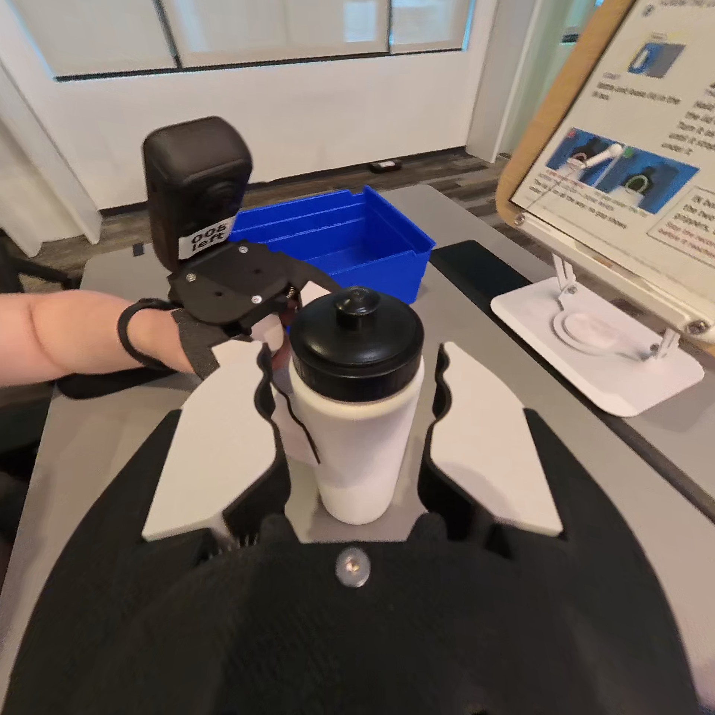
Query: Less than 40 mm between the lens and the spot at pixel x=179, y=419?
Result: No
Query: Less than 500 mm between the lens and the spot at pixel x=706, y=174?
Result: Yes
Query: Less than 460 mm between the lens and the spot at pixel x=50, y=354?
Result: Yes
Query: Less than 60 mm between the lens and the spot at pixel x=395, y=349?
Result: No
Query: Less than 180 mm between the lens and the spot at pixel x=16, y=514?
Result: No
